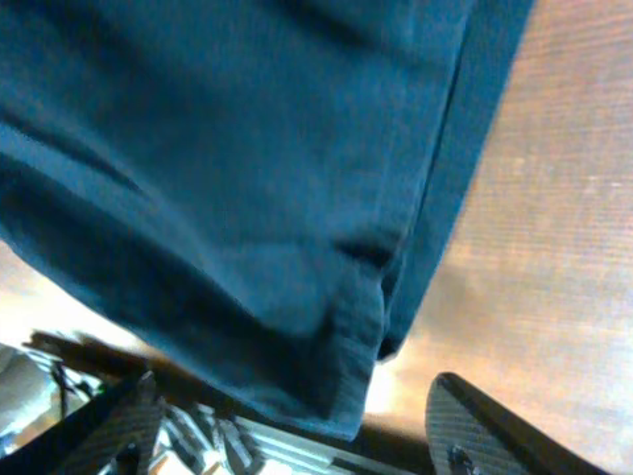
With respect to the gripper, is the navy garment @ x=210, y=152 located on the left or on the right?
left
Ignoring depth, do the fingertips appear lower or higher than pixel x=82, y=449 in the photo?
higher
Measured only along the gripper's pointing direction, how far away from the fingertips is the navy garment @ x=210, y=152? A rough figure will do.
11 cm
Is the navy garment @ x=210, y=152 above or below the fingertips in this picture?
above
